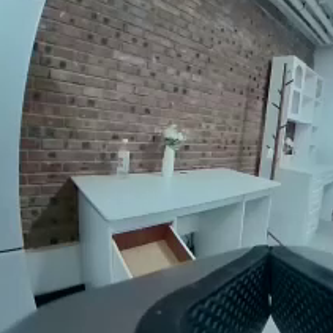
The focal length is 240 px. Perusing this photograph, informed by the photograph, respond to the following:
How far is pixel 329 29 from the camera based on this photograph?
2.024 metres

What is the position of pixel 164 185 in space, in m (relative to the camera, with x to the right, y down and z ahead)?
(-0.010, 0.107, 1.411)

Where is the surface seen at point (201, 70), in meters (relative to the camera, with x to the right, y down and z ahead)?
(0.228, -0.718, 1.707)

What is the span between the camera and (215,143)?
197.2 cm

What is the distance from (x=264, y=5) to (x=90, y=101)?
6.207 feet

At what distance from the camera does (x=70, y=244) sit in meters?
1.442

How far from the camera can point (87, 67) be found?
1285mm

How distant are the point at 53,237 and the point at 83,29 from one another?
110.9cm

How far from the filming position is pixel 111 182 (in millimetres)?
1371

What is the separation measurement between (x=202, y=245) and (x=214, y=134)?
0.873 metres

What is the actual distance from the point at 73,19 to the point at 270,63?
1.903 metres

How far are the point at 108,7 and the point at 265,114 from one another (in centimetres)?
179.5

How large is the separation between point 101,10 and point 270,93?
5.622 ft

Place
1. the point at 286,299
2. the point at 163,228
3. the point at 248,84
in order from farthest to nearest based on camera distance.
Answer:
the point at 248,84 → the point at 163,228 → the point at 286,299

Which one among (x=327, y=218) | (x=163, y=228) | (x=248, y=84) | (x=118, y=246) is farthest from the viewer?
(x=327, y=218)

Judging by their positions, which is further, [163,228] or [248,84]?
[248,84]

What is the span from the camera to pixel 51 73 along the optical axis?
47.03 inches

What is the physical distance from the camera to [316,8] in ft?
5.711

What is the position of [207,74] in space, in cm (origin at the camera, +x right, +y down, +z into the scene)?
(28.5, -70.4, 175.5)

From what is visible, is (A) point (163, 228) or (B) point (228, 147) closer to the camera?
(A) point (163, 228)

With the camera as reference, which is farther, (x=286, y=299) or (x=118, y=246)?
(x=118, y=246)

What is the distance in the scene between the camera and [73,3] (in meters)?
1.133

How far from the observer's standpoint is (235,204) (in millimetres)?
1470
